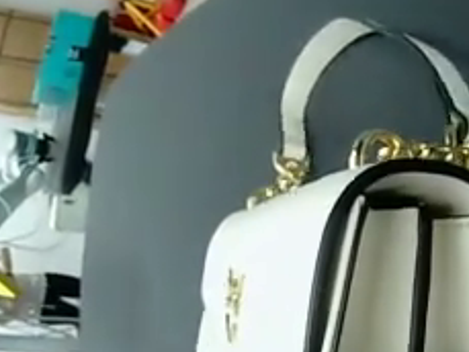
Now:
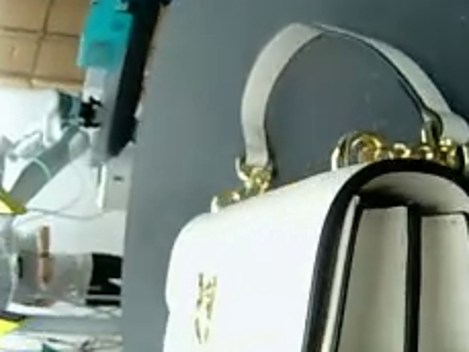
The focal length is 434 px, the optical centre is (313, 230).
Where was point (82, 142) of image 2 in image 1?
[39, 178]
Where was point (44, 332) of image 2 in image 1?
[3, 350]
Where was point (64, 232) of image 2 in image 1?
[24, 256]
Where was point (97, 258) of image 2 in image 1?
[51, 278]
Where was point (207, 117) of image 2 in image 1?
[142, 215]
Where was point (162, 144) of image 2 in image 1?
[110, 216]
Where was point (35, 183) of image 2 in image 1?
out of view
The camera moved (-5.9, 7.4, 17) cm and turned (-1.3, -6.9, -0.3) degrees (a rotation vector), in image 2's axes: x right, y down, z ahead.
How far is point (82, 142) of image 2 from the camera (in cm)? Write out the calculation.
Match in image 1: (39, 178)
Lens distortion: too large to triangulate
Estimated depth ≈ 133.5 cm
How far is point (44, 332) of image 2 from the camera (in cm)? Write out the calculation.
Match in image 1: (3, 350)
Lens distortion: too large to triangulate
Estimated depth ≈ 165.5 cm
